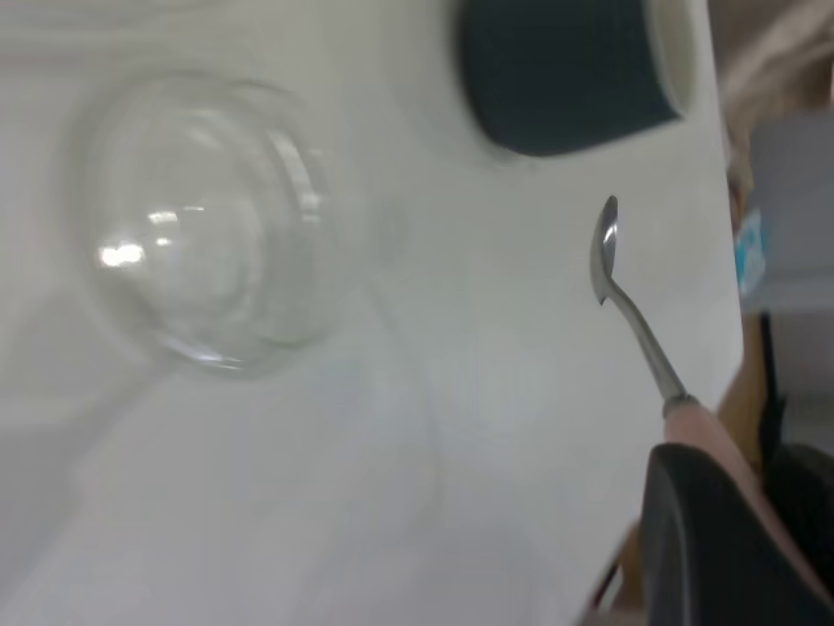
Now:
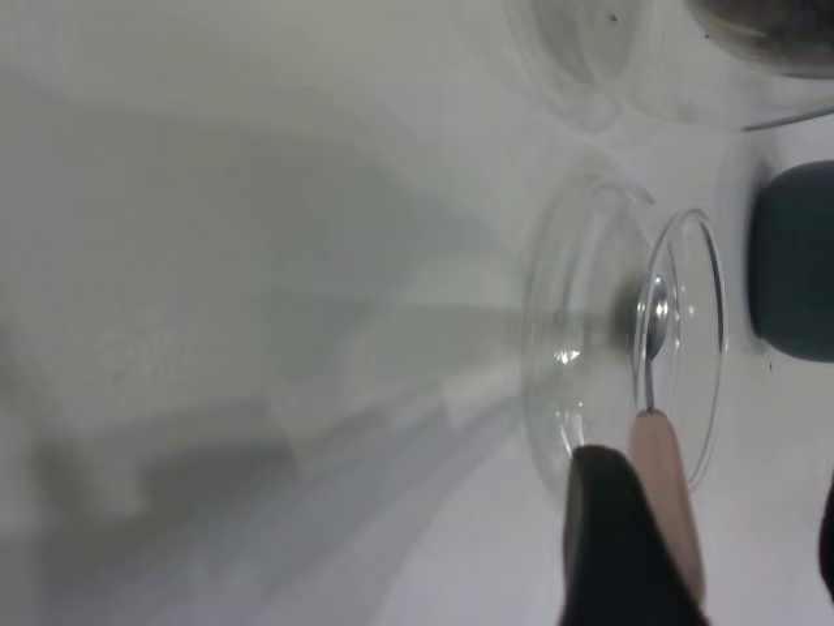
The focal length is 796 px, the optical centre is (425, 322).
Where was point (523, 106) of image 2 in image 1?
[20, 36]
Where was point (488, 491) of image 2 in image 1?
[91, 394]
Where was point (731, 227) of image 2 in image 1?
[428, 57]
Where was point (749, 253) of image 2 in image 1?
[467, 74]
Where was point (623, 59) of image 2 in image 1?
out of view
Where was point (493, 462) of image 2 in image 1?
[90, 369]
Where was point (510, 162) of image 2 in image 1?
[17, 95]
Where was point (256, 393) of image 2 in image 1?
out of view
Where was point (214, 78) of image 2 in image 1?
out of view
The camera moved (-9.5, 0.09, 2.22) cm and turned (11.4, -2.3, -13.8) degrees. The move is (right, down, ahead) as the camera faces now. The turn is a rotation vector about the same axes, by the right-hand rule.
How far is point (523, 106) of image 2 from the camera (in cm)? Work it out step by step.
In image 1: (20, 36)
Lens distortion: small
With the camera's turn undone = (20, 36) rotated by (-11.4, 2.3, 13.8) degrees = (137, 130)
Parallax in x = 137 - 523 = -386 px
Pixels from centre = 137 - 425 = -288 px
Depth = (focal length * move right - pixels from centre * move ahead) / parallax = (796 * (-9.5) - (-288) * 2.22) / (-386) = (-7562 - (-639.36)) / (-386) = -6922.64 / (-386) = 17.9 cm
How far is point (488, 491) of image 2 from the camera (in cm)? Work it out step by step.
In image 1: (91, 394)
Lens distortion: small
With the camera's turn undone = (91, 394) rotated by (-11.4, 2.3, 13.8) degrees = (92, 474)
Parallax in x = 92 - 488 = -396 px
Pixels from centre = 92 - 425 = -333 px
Depth = (focal length * move right - pixels from centre * move ahead) / parallax = (796 * (-9.5) - (-333) * 2.22) / (-396) = (-7562 - (-739.26)) / (-396) = -6822.74 / (-396) = 17.2 cm
